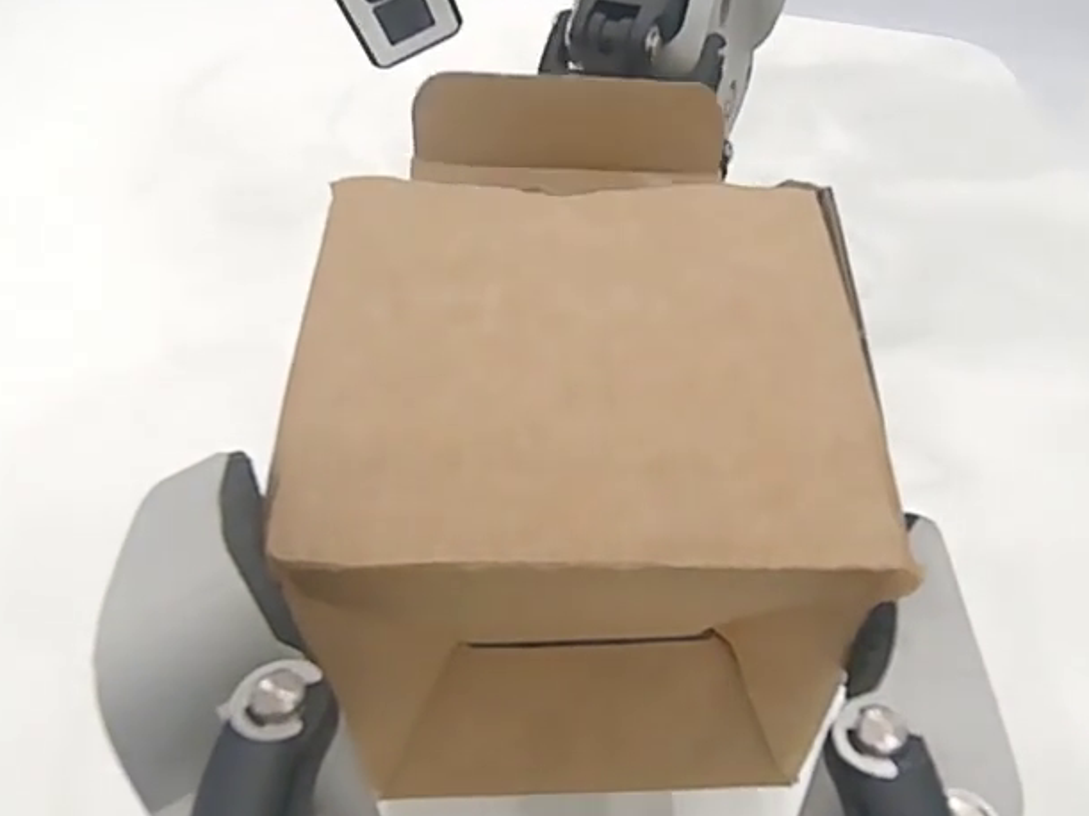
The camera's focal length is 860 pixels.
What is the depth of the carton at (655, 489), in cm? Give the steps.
Real span ≈ 7.6 cm
Endpoints: (271, 489), (895, 489)
Apparent span = 895 - 271 = 624 px
Depth = focal length * real span / apparent span = 860 * 7.6 / 624 = 10.5 cm
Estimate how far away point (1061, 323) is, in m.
0.341
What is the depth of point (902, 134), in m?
0.430
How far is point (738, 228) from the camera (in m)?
0.127
